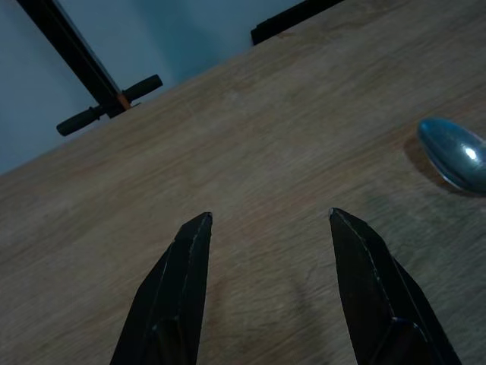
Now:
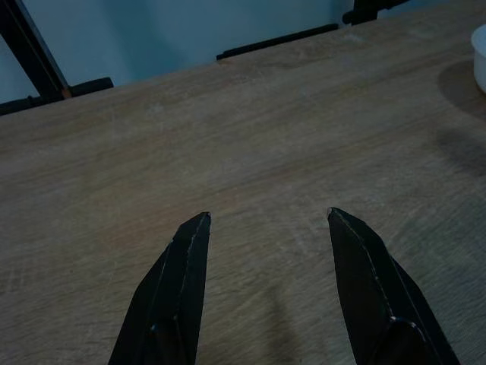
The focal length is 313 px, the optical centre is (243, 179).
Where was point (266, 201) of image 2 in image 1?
[381, 171]
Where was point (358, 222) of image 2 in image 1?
on the gripper
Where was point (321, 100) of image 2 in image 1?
[407, 55]
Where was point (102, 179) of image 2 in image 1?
[205, 175]
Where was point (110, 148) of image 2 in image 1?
[201, 143]
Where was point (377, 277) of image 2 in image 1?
on the gripper
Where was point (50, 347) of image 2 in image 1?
[214, 336]
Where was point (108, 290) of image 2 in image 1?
[249, 279]
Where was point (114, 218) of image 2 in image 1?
[230, 211]
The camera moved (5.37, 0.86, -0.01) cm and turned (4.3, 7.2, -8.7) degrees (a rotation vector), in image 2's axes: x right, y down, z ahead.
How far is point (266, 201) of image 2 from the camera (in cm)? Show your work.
Match in image 1: (381, 171)
Lens distortion: small
With the camera's turn undone = (381, 171) rotated by (-4.3, -7.2, 8.7) degrees = (335, 211)
Shift in x = 335 - 266 = 69 px
Pixels from centre = 335 - 243 = 92 px
Depth = (focal length * move right - pixels from centre * move ahead) / shift = (313 * 5.37 - 92 * (-0.01)) / 69 = (1680.81 - (-0.92)) / 69 = 1681.73 / 69 = 24.4 cm
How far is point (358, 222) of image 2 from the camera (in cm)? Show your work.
Match in image 1: it moves with the camera, so can't triangulate
Depth by eye ~ 9.2 cm
